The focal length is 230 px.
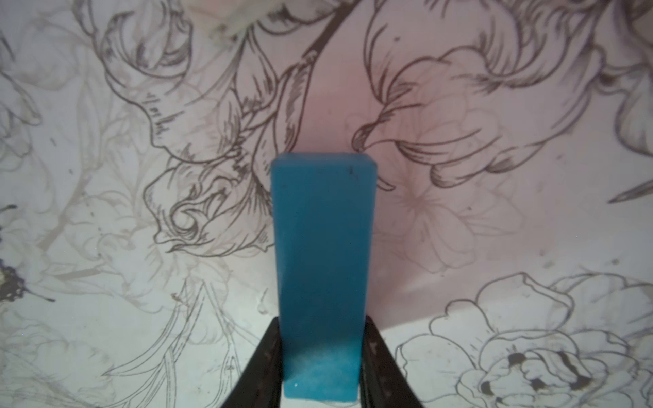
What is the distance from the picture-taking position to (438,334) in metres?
0.10

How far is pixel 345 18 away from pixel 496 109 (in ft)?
0.17

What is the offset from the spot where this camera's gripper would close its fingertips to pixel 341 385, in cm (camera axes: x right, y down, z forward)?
(0.7, 1.7, -0.5)

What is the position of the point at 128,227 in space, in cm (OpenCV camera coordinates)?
(-8.2, 1.1, 9.7)

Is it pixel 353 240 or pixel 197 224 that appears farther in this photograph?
pixel 197 224

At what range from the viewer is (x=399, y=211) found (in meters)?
0.08

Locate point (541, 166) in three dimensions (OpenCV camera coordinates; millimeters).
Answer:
(72, -10, 75)

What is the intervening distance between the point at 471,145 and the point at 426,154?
1.4 cm

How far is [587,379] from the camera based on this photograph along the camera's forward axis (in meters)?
0.10

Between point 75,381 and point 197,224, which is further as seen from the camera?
point 75,381

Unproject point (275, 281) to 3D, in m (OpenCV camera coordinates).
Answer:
(-0.020, 0.032, 0.098)

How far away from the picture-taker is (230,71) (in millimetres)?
75

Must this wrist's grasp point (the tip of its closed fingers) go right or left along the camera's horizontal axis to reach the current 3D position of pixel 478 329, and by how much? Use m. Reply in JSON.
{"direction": "right", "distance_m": 0.064}

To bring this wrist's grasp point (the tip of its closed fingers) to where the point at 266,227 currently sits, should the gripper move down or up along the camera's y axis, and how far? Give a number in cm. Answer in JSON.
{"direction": "up", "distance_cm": 4.1}

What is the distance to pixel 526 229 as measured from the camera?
8.1 centimetres

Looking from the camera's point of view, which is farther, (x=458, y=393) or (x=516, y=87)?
(x=458, y=393)

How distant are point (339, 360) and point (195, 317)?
7.0 centimetres

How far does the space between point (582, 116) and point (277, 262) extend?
0.10 metres

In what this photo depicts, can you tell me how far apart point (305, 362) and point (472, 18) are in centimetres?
11.8

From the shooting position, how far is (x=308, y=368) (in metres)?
0.09

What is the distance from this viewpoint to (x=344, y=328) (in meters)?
0.08

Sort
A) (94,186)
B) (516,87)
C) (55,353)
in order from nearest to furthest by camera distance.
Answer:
(516,87)
(94,186)
(55,353)

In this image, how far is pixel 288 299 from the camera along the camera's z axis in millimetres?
79

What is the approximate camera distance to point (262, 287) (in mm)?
100

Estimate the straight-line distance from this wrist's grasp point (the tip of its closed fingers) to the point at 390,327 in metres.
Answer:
0.03

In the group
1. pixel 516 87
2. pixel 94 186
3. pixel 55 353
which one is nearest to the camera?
pixel 516 87
